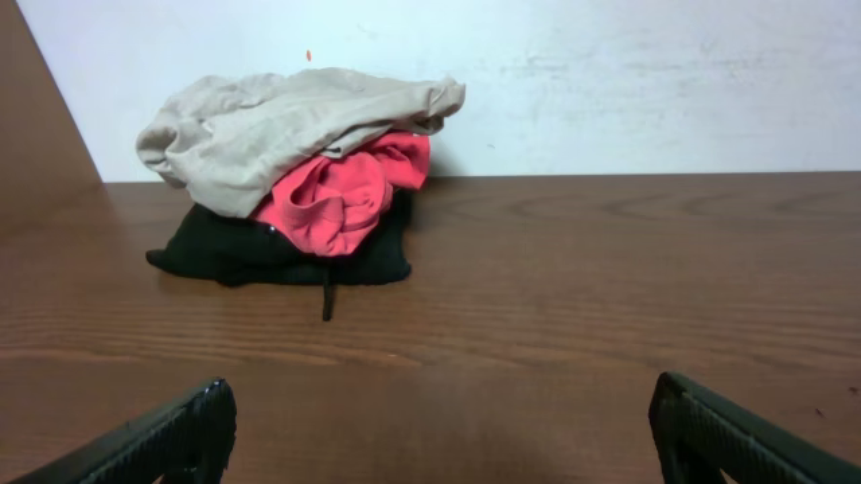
(1) How far is the red garment at (330, 200) beyond where the jaws currently end, along the gripper axis?
Options: 66.3 centimeters | 41.0 centimeters | 25.3 centimeters
Solution: 25.3 centimeters
(2) For this frame, decide whether the end effector is aligned with the red garment at (330, 200) to within 3.9 centimeters.
Options: No | Yes
Solution: No
(3) How far apart sideways are the gripper tips and the grey cloth at (237, 129), and in what direction?
Options: left 15.9 centimeters | right 15.9 centimeters
Solution: left 15.9 centimeters
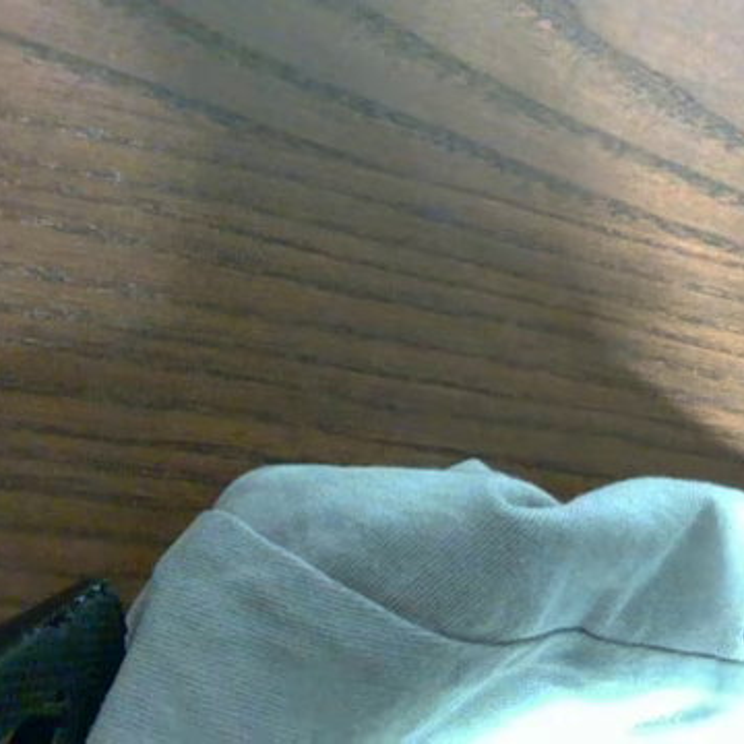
(4) How far is the cloth at (383, 602) beyond where the jaws currently end, along the gripper axis? I need it in centimeters.
Solution: 0.7 centimeters
(5) How far apart sideways are the gripper tips and the cloth at (383, 602), and in what direction? I need it in centimeters.
Solution: left 0.5 centimeters
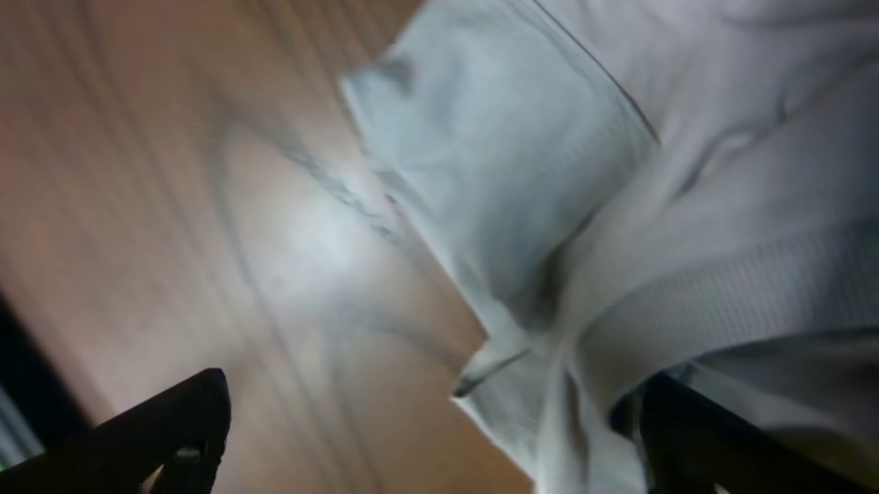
(6) How far is the cloth at (624, 144) beyond where the jaws currently end, along the gripper axis?
Options: 3.2 centimeters | 0.8 centimeters | 6.3 centimeters | 1.6 centimeters
Solution: 6.3 centimeters
(7) How far apart sideways are the gripper tips and the cloth at (624, 144), and in what direction?
Options: right 5.7 centimeters | left 5.7 centimeters
Solution: right 5.7 centimeters
